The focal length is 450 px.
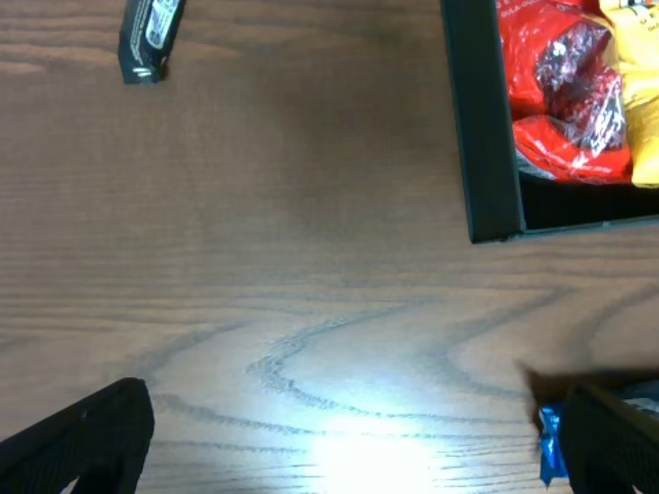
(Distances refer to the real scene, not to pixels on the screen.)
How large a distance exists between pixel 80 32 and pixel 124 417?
1.023ft

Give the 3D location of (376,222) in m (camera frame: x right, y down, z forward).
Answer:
(0.032, -0.016, 0.298)

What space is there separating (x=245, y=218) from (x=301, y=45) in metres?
0.12

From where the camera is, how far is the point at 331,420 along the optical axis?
295 millimetres

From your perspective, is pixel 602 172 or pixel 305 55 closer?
pixel 602 172

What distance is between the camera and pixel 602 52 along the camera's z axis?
0.24 meters

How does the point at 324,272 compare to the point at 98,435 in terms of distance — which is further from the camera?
the point at 324,272

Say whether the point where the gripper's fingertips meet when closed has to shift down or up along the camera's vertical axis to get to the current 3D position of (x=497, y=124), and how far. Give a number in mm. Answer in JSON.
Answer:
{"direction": "up", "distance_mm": 96}

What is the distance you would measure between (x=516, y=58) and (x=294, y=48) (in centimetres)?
14.4

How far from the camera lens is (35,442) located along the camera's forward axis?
0.07 meters

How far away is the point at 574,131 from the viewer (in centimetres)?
23.6

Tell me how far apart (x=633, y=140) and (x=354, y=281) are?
0.18m

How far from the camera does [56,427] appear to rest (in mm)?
73

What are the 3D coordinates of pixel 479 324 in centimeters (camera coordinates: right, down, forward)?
(10.1, 5.2, 29.4)

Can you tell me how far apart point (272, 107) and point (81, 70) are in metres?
0.13

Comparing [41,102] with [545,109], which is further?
[41,102]

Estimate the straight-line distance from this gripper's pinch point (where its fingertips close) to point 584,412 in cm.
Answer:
4.7

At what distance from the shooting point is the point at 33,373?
302 mm

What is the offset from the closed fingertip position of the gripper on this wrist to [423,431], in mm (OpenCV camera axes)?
(59, 89, 198)

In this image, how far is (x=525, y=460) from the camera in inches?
11.41

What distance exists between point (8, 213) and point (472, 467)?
0.35 meters

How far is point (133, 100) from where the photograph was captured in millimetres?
306

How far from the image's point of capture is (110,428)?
8.4 cm

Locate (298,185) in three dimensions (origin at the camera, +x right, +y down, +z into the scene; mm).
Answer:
(-20, -41, 301)

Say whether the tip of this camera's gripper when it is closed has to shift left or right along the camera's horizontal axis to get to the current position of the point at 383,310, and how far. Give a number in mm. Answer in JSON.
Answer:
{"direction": "right", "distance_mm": 32}

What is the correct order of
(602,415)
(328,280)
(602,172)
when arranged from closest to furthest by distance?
(602,415)
(602,172)
(328,280)

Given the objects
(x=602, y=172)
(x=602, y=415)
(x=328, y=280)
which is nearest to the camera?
(x=602, y=415)
